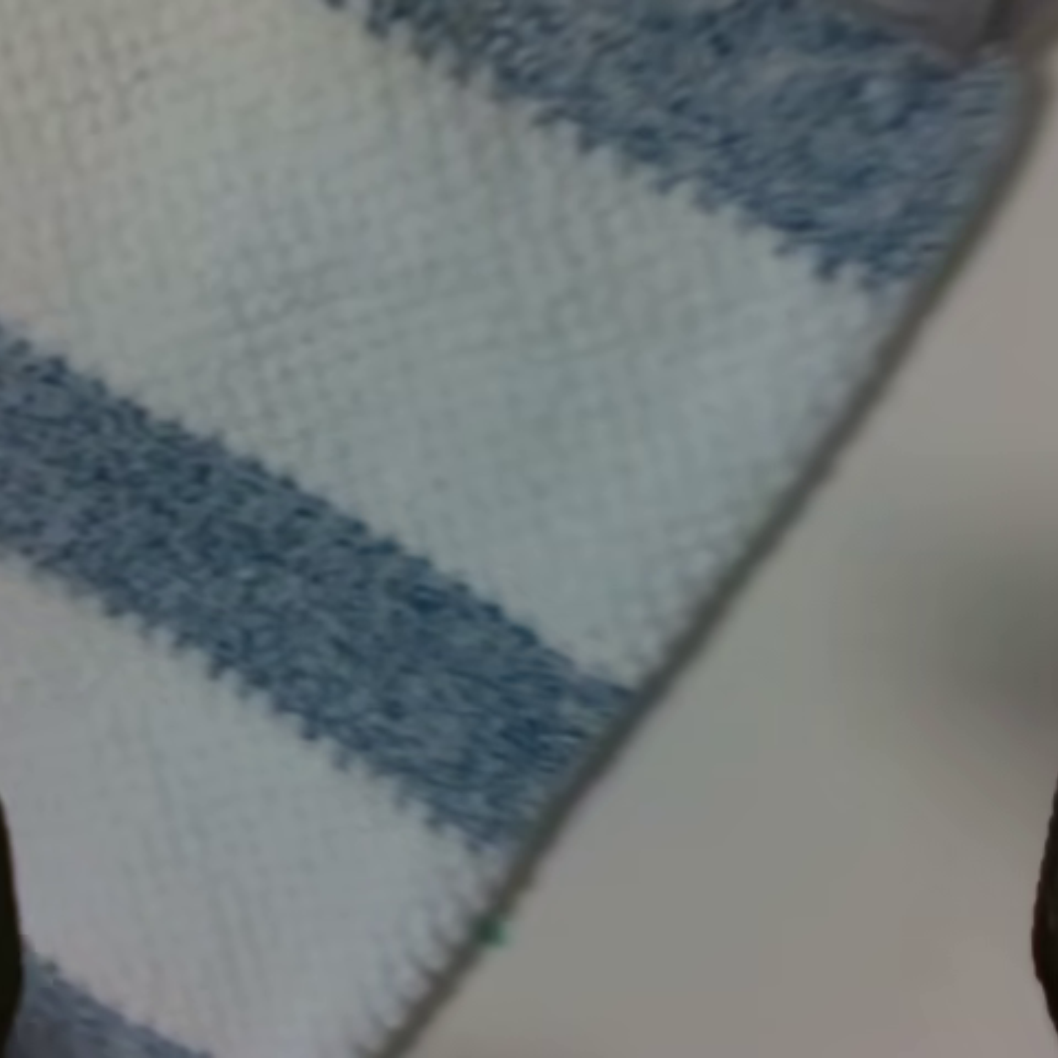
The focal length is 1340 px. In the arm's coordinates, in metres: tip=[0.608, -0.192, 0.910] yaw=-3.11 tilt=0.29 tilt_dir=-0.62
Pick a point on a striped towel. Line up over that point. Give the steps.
Striped towel: pixel (320, 444)
Spot straight below the gripper: (643, 513)
Gap right in the image ≈ -0.067 m
Gap up in the image ≈ 0.011 m
Image right, in the arm's axes = (cos(yaw), sin(yaw)) = (cos(-3.11), sin(-3.11)) = (-1.000, -0.032)
Image up, in the arm's axes = (-sin(yaw), cos(yaw)) = (0.032, -1.000)
Move = gap right × image right + gap up × image up = -0.067 × (-1.000, -0.032) + 0.011 × (0.032, -1.000) = (0.067, -0.009) m
Target = tip + move = (0.608, -0.192) + (0.067, -0.009) = (0.675, -0.201) m
Distance to move = √(0.067² + (-0.009)²) = 0.068 m
Lined up before the move (within 0.02 m)? 0.068 ≥ 0.02, so no
